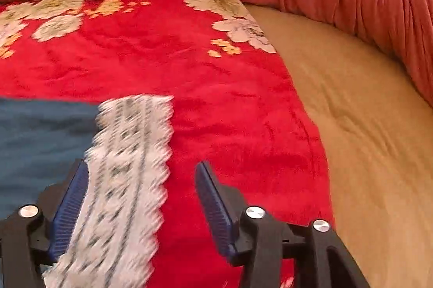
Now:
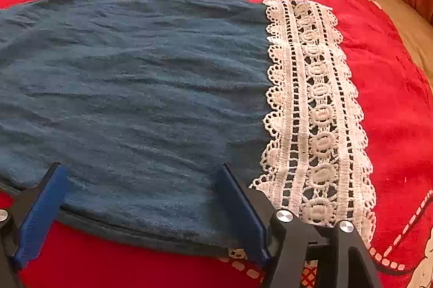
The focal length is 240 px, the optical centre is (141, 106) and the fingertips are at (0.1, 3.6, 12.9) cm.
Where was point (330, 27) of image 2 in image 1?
[158, 125]
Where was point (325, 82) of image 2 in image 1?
[121, 195]
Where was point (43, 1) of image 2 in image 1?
out of view
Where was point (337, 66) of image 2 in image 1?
[146, 174]
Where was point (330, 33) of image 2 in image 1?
[155, 133]
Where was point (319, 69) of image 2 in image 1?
[120, 182]
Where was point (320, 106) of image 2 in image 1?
[105, 221]
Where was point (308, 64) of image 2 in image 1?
[112, 176]
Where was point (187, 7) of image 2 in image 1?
[35, 121]
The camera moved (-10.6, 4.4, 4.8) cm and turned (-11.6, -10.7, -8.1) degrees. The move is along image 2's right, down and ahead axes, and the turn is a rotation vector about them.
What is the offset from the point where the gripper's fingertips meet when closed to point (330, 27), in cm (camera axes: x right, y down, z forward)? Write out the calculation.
In image 1: (158, 125)
Lens distortion: too large to triangulate
Depth by eye ≈ 14.3 cm
Right of the camera ≈ 15.5 cm
Down from the camera ≈ -6.5 cm
From the fingertips = (right, down, depth) − fingertips = (15.5, -6.5, 14.3) − (0.1, 3.6, 12.9) = (15.4, -10.1, 1.4) cm
Is that point where the fingertips would close? no
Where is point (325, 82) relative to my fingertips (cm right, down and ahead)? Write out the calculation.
In image 1: (121, 195)
Lens distortion: too large to triangulate
Depth by eye ≈ 11.9 cm
Right of the camera ≈ 11.6 cm
Down from the camera ≈ -1.5 cm
From the fingertips = (right, down, depth) − fingertips = (11.6, -1.5, 11.9) − (0.1, 3.6, 12.9) = (11.5, -5.1, -1.0) cm
Is that point where the fingertips would close? no
